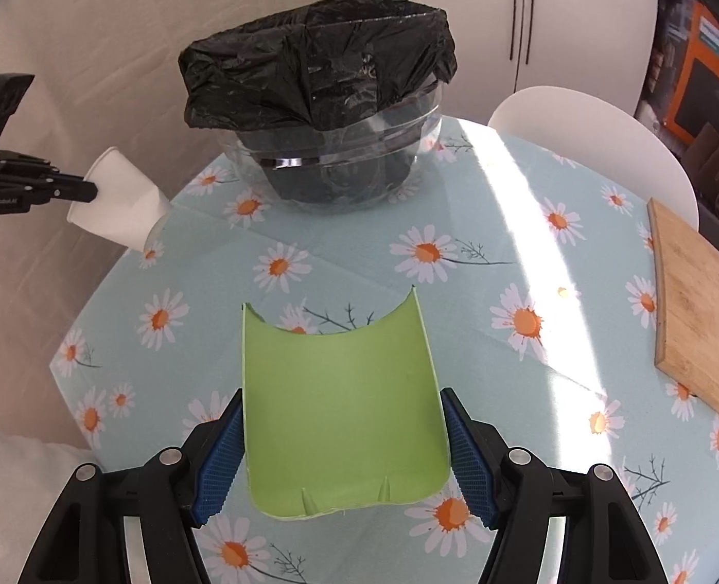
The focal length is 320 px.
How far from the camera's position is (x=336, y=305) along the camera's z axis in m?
0.255

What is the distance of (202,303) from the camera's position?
271 millimetres

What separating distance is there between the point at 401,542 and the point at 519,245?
0.265 m

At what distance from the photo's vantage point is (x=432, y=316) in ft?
0.793

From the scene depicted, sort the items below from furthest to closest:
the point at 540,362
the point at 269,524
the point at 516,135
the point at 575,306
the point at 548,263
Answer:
the point at 516,135
the point at 548,263
the point at 575,306
the point at 540,362
the point at 269,524

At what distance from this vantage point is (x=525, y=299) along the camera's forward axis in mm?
241

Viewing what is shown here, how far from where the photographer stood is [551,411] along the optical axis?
0.191m

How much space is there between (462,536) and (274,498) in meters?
0.153

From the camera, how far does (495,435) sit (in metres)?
0.082

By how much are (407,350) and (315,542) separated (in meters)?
0.155

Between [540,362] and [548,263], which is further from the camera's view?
[548,263]

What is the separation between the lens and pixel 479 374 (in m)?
0.214

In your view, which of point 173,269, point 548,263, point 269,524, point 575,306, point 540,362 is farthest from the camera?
point 173,269

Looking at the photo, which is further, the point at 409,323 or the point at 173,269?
the point at 173,269

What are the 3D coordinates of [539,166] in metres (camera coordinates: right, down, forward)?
(0.228, -0.161, 0.332)

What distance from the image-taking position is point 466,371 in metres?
0.216

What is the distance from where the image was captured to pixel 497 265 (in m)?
0.261

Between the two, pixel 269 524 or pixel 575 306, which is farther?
pixel 575 306

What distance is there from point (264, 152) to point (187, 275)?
0.152 meters

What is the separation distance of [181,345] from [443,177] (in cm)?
31.7

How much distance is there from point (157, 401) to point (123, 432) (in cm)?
5.4

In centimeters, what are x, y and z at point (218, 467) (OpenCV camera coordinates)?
(-3.9, 4.9, 7.3)

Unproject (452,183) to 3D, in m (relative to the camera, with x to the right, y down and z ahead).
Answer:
(0.101, -0.118, 0.320)
